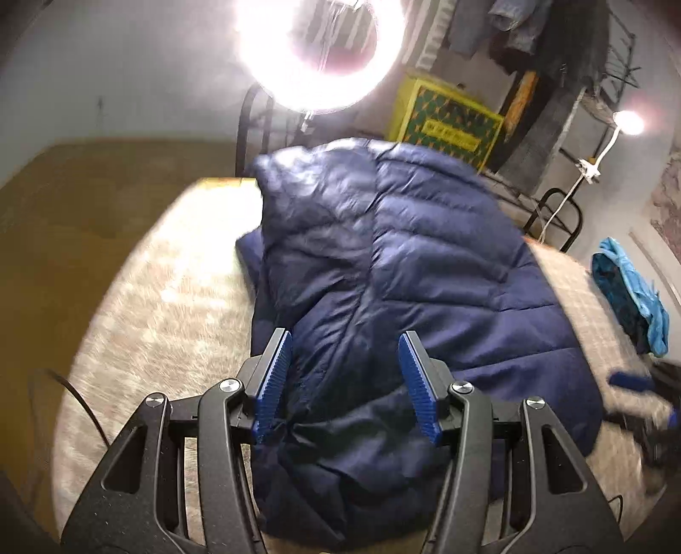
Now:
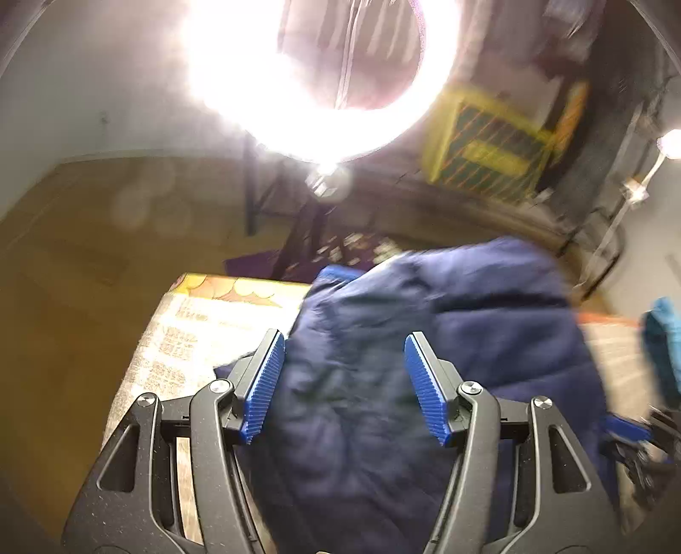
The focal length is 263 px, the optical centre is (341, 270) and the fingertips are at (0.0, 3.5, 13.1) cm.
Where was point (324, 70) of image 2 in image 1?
[310, 52]
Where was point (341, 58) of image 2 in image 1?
[322, 48]
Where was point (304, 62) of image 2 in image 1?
[297, 46]
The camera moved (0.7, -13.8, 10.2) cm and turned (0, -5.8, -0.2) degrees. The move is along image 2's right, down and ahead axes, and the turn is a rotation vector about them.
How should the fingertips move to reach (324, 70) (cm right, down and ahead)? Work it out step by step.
Same point in image 1: (310, 52)
Lens distortion: too large to triangulate
Depth by eye ≈ 18.9 cm
Right of the camera ≈ -1.5 cm
Down from the camera ≈ -18.3 cm
From the fingertips = (right, down, depth) - fingertips = (-1.5, -18.3, 18.9) - (0.0, 3.5, 13.1) = (-1.5, -21.8, 5.8) cm
Between the fingers? no
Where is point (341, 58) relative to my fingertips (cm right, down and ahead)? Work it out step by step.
Same point in image 1: (322, 48)
Lens distortion: too large to triangulate
Depth by eye ≈ 18.7 cm
Right of the camera ≈ 0.0 cm
Down from the camera ≈ -19.8 cm
From the fingertips = (right, down, depth) - fingertips = (0.0, -19.8, 18.7) - (0.0, 3.5, 13.1) = (0.0, -23.3, 5.6) cm
Between the fingers? no
